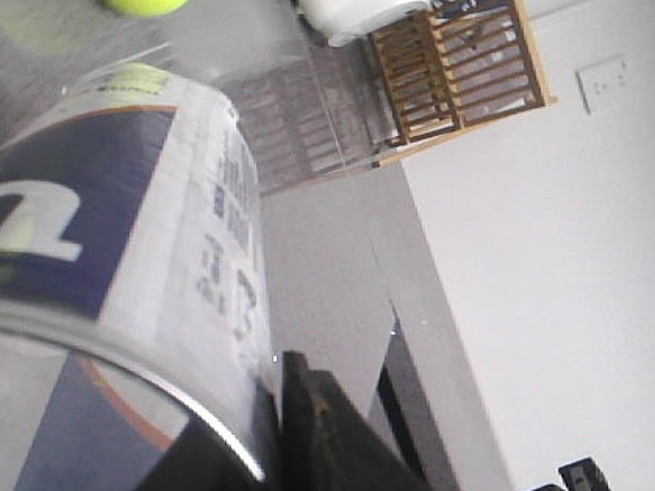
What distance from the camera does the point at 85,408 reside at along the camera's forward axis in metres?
0.162

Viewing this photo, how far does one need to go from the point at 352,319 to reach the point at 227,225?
0.630m

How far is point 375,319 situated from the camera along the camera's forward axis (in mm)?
858

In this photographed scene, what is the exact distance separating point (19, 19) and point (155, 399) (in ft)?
0.823

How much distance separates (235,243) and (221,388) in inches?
1.76

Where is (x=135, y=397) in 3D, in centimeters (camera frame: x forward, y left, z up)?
(16.4, 4.2, -3.3)

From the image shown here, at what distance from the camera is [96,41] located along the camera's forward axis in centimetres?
41.0

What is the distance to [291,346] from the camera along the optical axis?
569mm

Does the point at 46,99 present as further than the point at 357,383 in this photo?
No

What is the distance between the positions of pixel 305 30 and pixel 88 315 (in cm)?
90.2

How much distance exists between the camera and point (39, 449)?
0.508 ft

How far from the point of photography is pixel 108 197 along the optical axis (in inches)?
4.68

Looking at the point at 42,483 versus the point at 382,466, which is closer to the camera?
the point at 382,466

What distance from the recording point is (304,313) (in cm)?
62.1

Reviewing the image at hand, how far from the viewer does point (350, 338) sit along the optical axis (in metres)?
0.738

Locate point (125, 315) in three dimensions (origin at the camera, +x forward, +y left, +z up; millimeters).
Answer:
(93, 25, -9)

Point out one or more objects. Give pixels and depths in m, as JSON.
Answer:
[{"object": "can", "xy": [49, 316], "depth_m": 0.086}]
